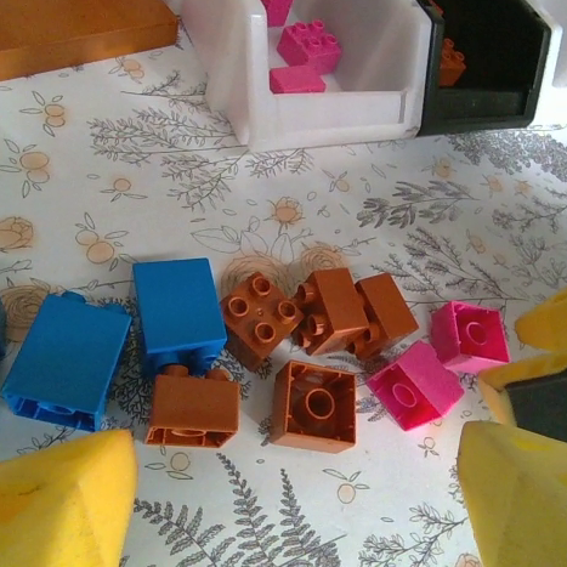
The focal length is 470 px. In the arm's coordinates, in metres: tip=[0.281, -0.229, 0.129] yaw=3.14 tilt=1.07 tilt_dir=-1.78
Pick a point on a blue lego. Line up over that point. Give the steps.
Blue lego: pixel (63, 367)
Spot straight below the gripper: (196, 517)
Error right in the picture: about -0.056 m
Error up in the picture: about 0.042 m
Picture right, in the arm's axes = (cos(yaw), sin(yaw)) = (cos(3.14), sin(3.14)) = (-1.000, 0.002)
Picture up, in the arm's axes = (-sin(yaw), cos(yaw)) = (-0.002, -1.000)
Move = error right * picture right + error up * picture up = -0.056 * (-1.000, 0.002) + 0.042 * (-0.002, -1.000) = (0.056, -0.042) m
Goal = tip + move = (0.281, -0.229) + (0.056, -0.042) = (0.337, -0.271) m
Distance to move = sqrt(0.056^2 + (-0.042)^2) = 0.070 m
Lined up already (within 0.02 m)? 0.070 >= 0.02, so no
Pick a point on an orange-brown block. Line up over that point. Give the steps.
Orange-brown block: pixel (315, 418)
Spot straight below the gripper: (196, 517)
Error right in the picture: about 0.041 m
Error up in the picture: about 0.036 m
Picture right, in the arm's axes = (cos(yaw), sin(yaw)) = (cos(3.14), sin(3.14)) = (-1.000, 0.002)
Picture up, in the arm's axes = (-sin(yaw), cos(yaw)) = (-0.002, -1.000)
Move = error right * picture right + error up * picture up = 0.041 * (-1.000, 0.002) + 0.036 * (-0.002, -1.000) = (-0.041, -0.036) m
Goal = tip + move = (0.281, -0.229) + (-0.041, -0.036) = (0.240, -0.265) m
Distance to move = sqrt((-0.041)^2 + (-0.036)^2) = 0.055 m
Lined up already (within 0.02 m)? 0.055 >= 0.02, so no
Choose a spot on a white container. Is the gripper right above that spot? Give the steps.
White container: pixel (372, 100)
Spot straight below the gripper: (196, 517)
Error right in the picture: about 0.074 m
Error up in the picture: about 0.218 m
Picture right, in the arm's axes = (cos(yaw), sin(yaw)) = (cos(3.14), sin(3.14)) = (-1.000, 0.002)
Picture up, in the arm's axes = (-sin(yaw), cos(yaw)) = (-0.002, -1.000)
Move = error right * picture right + error up * picture up = 0.074 * (-1.000, 0.002) + 0.218 * (-0.002, -1.000) = (-0.074, -0.218) m
Goal = tip + move = (0.281, -0.229) + (-0.074, -0.218) = (0.207, -0.447) m
Distance to move = sqrt((-0.074)^2 + (-0.218)^2) = 0.230 m
Lined up (within 0.02 m)? 0.230 >= 0.02, so no
